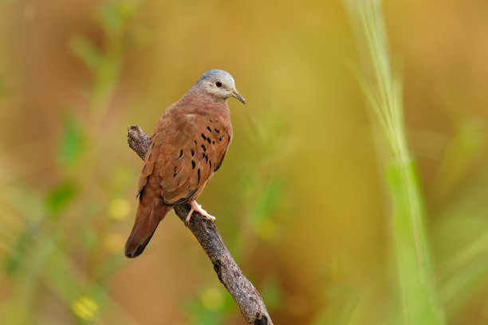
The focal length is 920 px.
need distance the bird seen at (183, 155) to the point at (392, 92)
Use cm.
My estimate is 26.1 cm.
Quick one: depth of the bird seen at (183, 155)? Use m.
About 0.693 m.
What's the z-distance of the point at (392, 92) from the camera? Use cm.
Depth: 46.5 cm.
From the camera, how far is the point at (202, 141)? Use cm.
Somewhere near 70.4 cm.
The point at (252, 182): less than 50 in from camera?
yep
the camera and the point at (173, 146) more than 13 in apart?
yep
